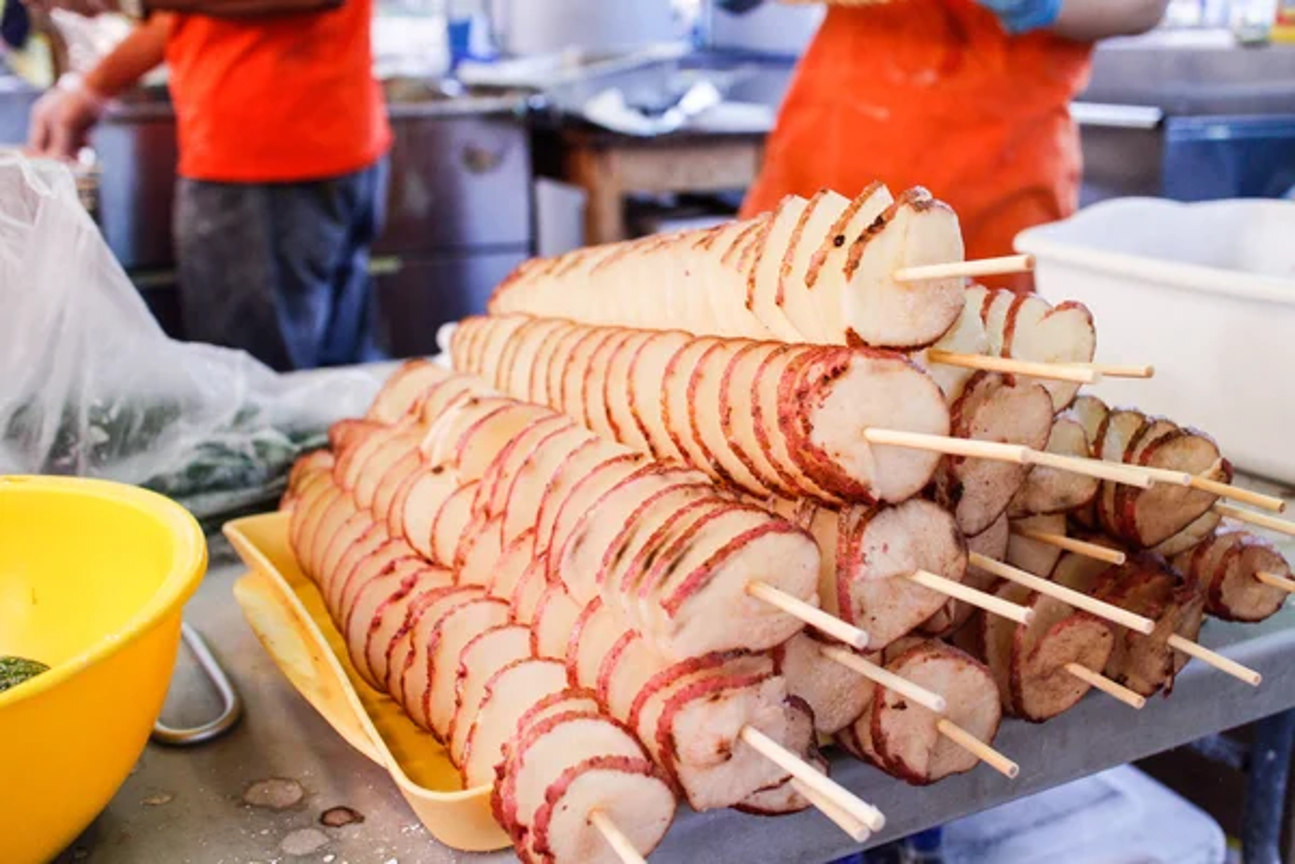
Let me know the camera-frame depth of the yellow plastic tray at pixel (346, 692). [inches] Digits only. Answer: 43.0
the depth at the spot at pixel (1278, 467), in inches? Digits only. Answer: 51.6
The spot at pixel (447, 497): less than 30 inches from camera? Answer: No.
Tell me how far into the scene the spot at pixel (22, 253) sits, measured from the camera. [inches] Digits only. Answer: 48.8
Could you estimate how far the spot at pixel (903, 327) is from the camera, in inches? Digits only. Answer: 40.2
